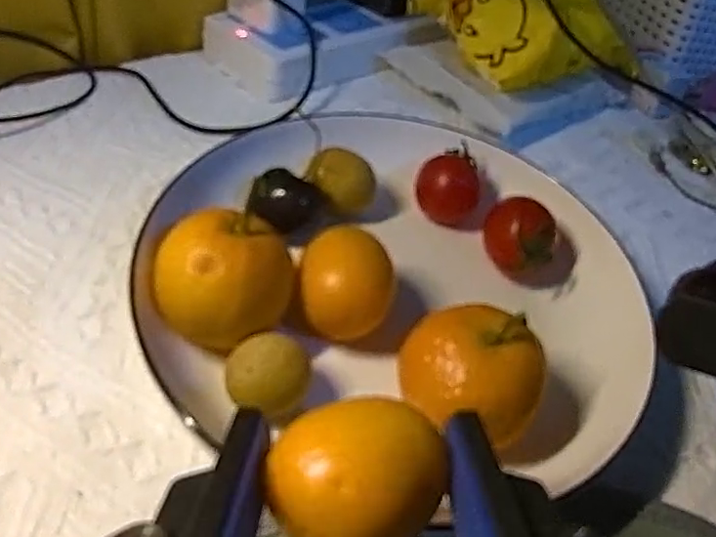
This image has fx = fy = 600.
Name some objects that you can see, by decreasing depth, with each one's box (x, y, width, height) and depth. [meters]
- red cherry tomato: [415, 146, 67, 81], 0.232 m
- small yellow fruit: [306, 147, 71, 70], 0.226 m
- dark round fruit: [246, 167, 79, 67], 0.215 m
- white plate: [131, 114, 524, 384], 0.214 m
- red cherry tomato: [483, 196, 76, 79], 0.213 m
- small yellow fruit: [298, 226, 99, 117], 0.181 m
- small yellow fruit: [151, 208, 145, 145], 0.165 m
- small yellow fruit: [225, 332, 87, 87], 0.163 m

